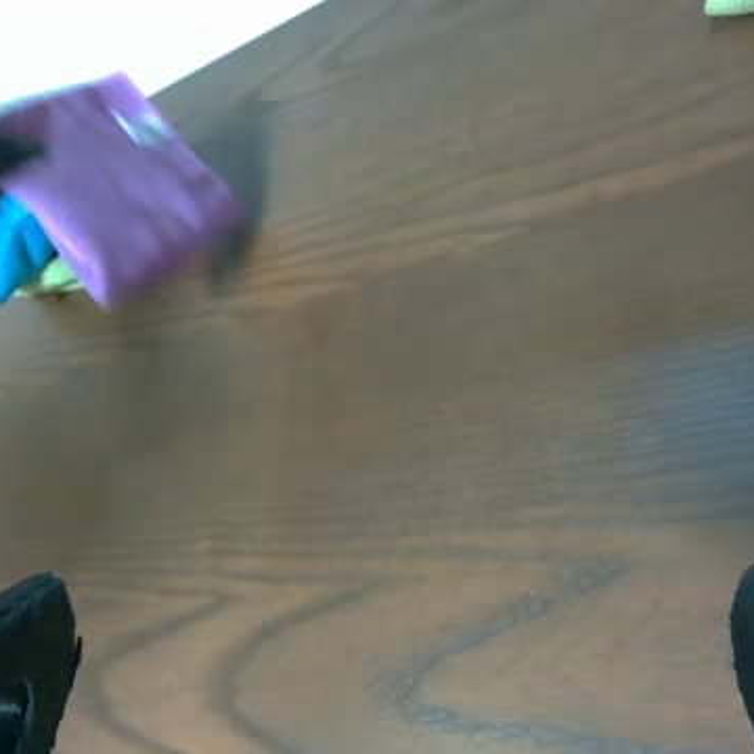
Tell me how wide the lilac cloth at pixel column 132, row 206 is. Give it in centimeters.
Approx. 13.4 centimeters.
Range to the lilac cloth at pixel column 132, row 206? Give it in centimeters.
Approx. 42.4 centimeters.
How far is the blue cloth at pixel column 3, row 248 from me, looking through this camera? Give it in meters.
Approx. 0.541 meters.
